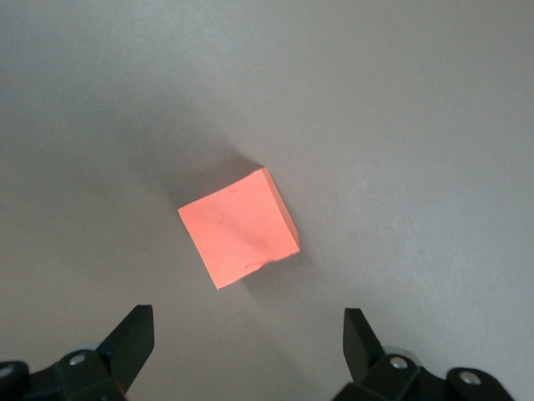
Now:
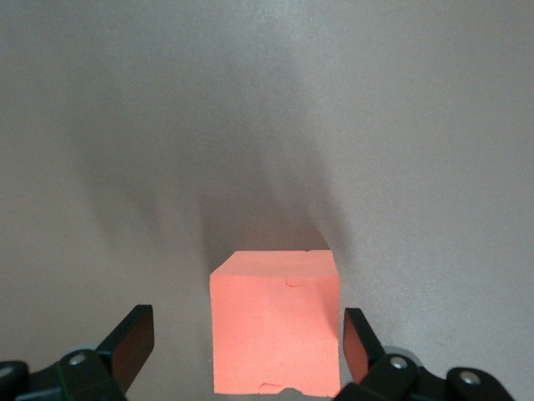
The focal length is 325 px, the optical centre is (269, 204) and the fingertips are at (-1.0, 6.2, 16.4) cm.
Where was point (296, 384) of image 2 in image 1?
[269, 256]
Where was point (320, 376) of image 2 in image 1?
[282, 243]
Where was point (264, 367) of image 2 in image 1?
[243, 255]
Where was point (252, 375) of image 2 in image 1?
[237, 264]
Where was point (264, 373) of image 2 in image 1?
[245, 259]
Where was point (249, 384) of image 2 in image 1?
[237, 271]
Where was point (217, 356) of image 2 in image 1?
[207, 262]
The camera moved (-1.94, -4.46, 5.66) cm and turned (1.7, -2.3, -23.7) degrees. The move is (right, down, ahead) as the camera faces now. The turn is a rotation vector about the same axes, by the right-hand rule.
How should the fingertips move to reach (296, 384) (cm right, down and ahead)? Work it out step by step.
In image 1: (269, 256)
Lens distortion: small
Corrected for the turn = (269, 256) rotated by (-1.7, 2.3, 23.7) degrees = (259, 264)
Shift in y = 264 - 384 = -120 px
Pixels from centre = 264 - 204 = 60 px
Depth = (focal length × move down - pixels from centre × move ahead) / shift = (325 × (-4.46) - 60 × 5.66) / (-120) = (-1449.5 - 339.6) / (-120) = -1789.1 / (-120) = 14.9 cm
Right of the camera ≈ 1.3 cm
Down from the camera ≈ 8.4 cm
Offset = (right, down, depth) - fingertips = (1.3, 8.4, 14.9) - (-1.0, 6.2, 16.4) = (2.3, 2.2, -1.5) cm
Between the fingers? no
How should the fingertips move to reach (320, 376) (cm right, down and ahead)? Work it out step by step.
In image 1: (282, 243)
Lens distortion: small
Corrected for the turn = (282, 243) rotated by (-1.7, 2.3, 23.7) degrees = (276, 257)
Shift in y = 257 - 376 = -119 px
Pixels from centre = 257 - 204 = 53 px
Depth = (focal length × move down - pixels from centre × move ahead) / shift = (325 × (-4.46) - 53 × 5.66) / (-119) = (-1449.5 - 299.98) / (-119) = -1749.48 / (-119) = 14.7 cm
Right of the camera = (x - centre x) × depth / focal length = (320 - 269) × 14.7 / 325 = 2.3 cm
Down from the camera = (y - centre y) × depth / focal length = (376 - 204) × 14.7 / 325 = 7.8 cm
Offset = (right, down, depth) - fingertips = (2.3, 7.8, 14.7) - (-1.0, 6.2, 16.4) = (3.3, 1.6, -1.7) cm
Between the fingers? maybe
